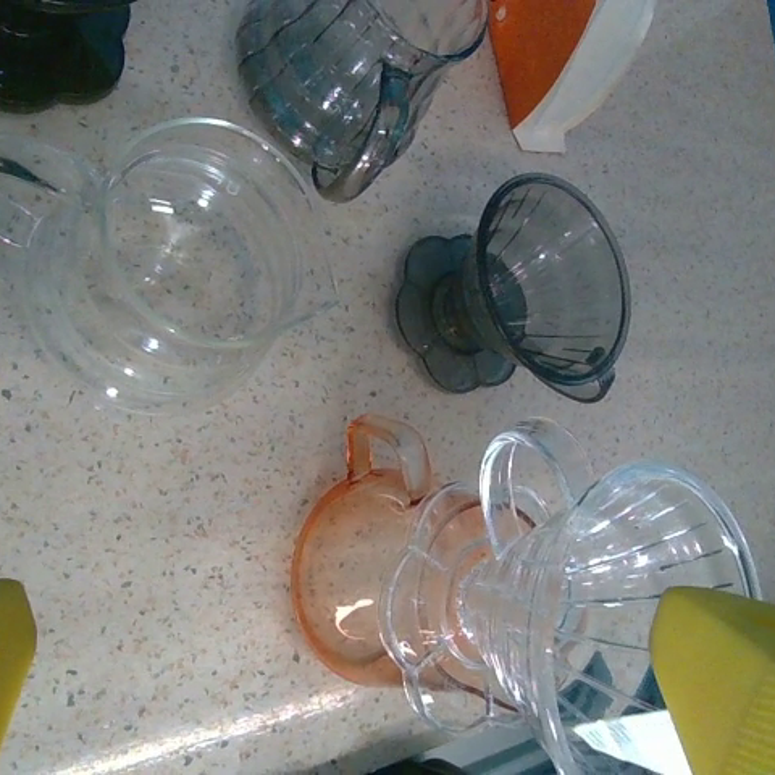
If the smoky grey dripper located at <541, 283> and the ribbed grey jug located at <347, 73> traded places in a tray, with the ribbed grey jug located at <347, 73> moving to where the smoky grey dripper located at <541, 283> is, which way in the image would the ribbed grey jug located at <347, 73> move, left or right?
right
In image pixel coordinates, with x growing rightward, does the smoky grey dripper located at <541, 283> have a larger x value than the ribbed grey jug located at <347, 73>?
yes
